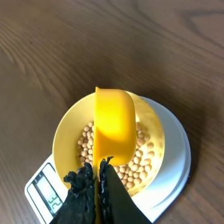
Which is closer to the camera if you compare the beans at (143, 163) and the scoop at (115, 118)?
the scoop
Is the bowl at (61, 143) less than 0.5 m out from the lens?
yes
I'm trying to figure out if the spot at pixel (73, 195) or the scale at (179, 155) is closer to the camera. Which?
the spot at pixel (73, 195)
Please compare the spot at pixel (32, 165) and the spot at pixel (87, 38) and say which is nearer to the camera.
the spot at pixel (32, 165)
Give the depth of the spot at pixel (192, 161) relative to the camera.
0.252 m
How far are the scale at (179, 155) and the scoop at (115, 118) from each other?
0.113 m
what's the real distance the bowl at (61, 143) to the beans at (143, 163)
0.094 m
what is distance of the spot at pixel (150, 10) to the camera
0.370 m
